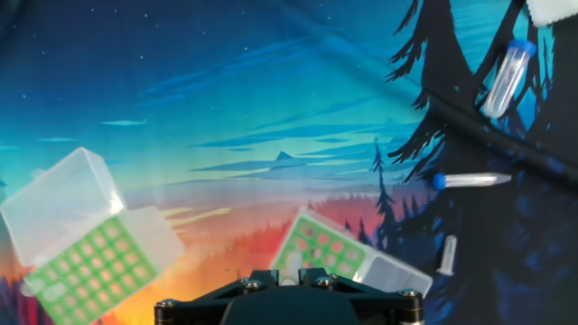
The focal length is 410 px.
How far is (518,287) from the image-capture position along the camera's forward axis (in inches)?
22.99

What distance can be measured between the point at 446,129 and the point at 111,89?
478mm

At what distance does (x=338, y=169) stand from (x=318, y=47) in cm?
17.4

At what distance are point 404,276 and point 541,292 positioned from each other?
0.767 ft

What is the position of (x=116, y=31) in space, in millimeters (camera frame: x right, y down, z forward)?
(-250, -194, 579)

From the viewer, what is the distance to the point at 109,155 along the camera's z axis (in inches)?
23.06

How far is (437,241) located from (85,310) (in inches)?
18.03

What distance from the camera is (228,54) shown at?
0.578 m

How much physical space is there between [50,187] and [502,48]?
63.2 cm

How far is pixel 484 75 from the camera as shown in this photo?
57.4 cm

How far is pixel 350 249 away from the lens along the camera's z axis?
451mm

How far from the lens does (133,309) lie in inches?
23.33

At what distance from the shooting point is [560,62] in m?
0.571

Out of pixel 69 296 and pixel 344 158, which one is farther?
pixel 344 158

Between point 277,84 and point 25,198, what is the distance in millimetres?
354

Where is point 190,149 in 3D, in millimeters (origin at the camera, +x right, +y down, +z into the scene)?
(-147, -27, 584)

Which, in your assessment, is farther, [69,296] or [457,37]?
[457,37]

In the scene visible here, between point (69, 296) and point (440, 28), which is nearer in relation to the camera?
point (69, 296)

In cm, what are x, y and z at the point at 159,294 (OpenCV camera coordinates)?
(-19.3, 18.3, 59.1)

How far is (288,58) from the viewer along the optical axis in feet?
1.892

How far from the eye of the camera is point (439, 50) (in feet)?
1.882
